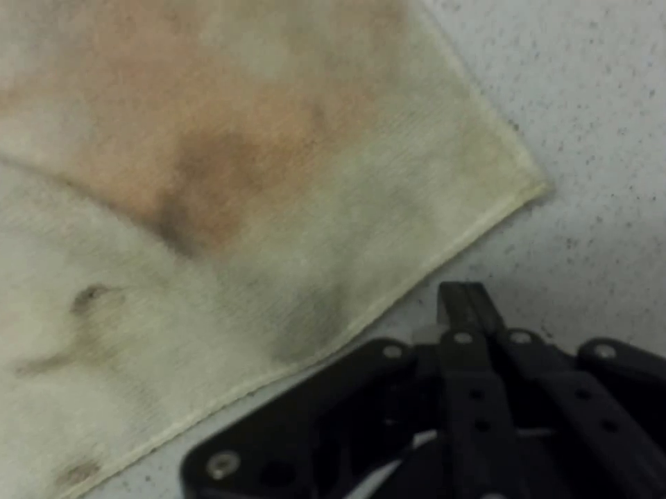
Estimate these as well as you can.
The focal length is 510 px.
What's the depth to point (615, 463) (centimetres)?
7.5
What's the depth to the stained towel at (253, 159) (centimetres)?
16.9
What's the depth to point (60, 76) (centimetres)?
15.9
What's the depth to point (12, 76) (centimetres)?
15.8
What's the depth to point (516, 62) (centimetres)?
17.2
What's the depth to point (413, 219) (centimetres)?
17.9
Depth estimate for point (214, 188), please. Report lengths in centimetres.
17.0
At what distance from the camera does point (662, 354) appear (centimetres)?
20.2
